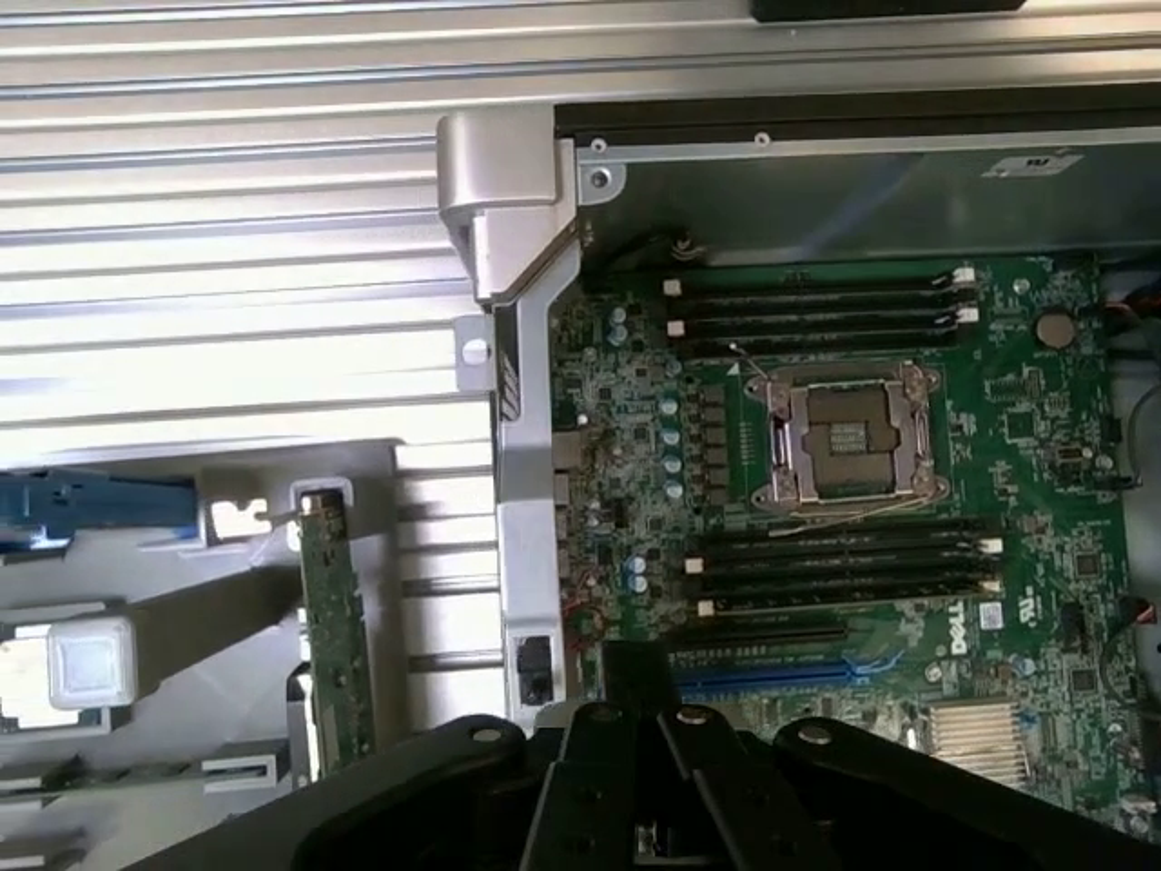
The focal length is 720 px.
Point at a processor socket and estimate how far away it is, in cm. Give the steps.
Pixel: (848, 421)
Endpoints: (770, 441), (930, 433)
Size in the image = √((930 − 770)² + (441 − 433)²) = 160 px
Actual size ≈ 8.2 cm
Depth = focal length × actual size ÷ size in the image = 720 × 8.2 ÷ 160 = 36.9 cm
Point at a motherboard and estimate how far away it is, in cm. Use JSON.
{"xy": [840, 481], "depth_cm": 35.8}
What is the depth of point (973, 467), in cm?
36.3
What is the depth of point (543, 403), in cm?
22.4
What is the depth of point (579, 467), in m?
0.357
